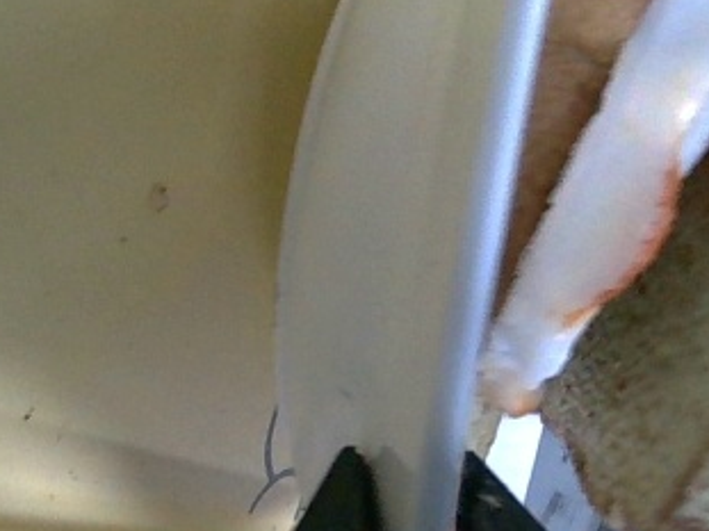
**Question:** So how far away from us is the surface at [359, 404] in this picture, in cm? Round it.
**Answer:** 10 cm

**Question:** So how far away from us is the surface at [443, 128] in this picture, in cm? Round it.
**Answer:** 8 cm

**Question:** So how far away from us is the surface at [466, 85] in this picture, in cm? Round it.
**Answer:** 8 cm

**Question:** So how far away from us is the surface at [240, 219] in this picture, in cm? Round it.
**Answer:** 14 cm

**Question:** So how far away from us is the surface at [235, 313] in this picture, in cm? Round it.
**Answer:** 15 cm

